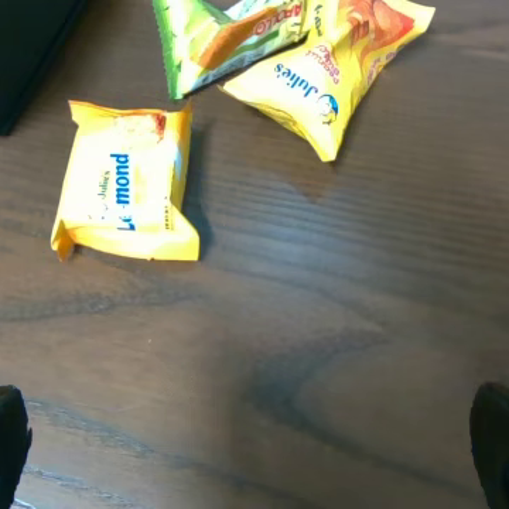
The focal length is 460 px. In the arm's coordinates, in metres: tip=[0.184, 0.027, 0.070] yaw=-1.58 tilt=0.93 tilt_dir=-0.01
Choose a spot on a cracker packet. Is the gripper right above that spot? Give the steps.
Cracker packet: at (215, 41)
Where the gripper would land: (242, 455)
Offset right in the image: about -0.015 m
Offset up in the image: about 0.186 m
Image right, in the arm's axes = (cos(yaw), sin(yaw)) = (cos(-1.58), sin(-1.58)) = (-0.009, -1.000)
Image up, in the arm's axes = (-sin(yaw), cos(yaw)) = (1.000, -0.009)
Move = offset right * image right + offset up * image up = -0.015 * (-0.009, -1.000) + 0.186 * (1.000, -0.009) = (0.186, 0.013) m
New position = tip + move = (0.184, 0.027) + (0.186, 0.013) = (0.370, 0.040) m
Distance to move = sqrt(0.186^2 + 0.013^2) = 0.186 m
Lined up (within 0.02 m)? 0.186 >= 0.02, so no
